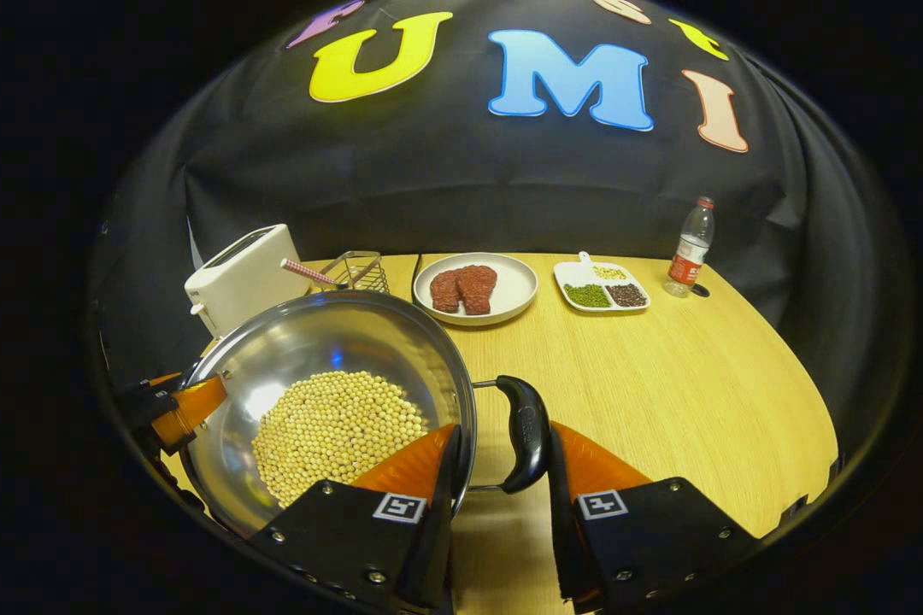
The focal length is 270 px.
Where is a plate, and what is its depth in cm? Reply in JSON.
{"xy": [511, 294], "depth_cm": 46.7}
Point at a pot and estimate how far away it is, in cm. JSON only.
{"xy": [332, 375], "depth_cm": 22.6}
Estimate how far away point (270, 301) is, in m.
0.34
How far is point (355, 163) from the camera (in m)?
0.46
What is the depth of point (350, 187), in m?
0.50
